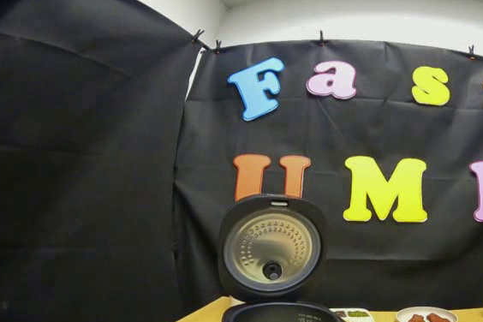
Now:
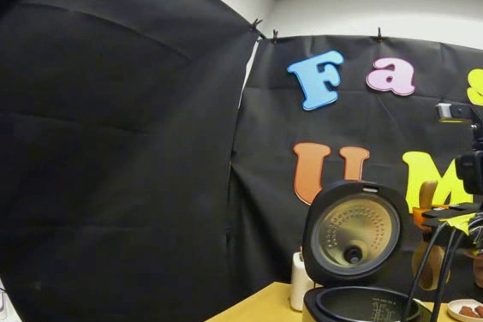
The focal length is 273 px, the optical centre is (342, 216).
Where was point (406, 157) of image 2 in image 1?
[349, 162]
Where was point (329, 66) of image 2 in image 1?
[269, 74]
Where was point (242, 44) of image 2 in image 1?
[184, 57]
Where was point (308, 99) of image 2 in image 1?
[248, 109]
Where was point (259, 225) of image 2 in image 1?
[204, 240]
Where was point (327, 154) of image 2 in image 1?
[267, 164]
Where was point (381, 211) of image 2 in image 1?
[296, 225]
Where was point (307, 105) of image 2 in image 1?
[246, 116]
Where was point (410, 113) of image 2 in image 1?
[352, 117]
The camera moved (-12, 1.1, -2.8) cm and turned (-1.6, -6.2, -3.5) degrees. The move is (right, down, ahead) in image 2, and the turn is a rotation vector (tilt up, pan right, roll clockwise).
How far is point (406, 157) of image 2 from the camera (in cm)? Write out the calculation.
Same point in image 1: (349, 162)
Lens distortion: too large to triangulate
Depth by eye ≈ 116.2 cm
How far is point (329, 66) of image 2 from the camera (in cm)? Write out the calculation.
Same point in image 1: (269, 74)
Lens distortion: too large to triangulate
Depth by eye ≈ 118.6 cm
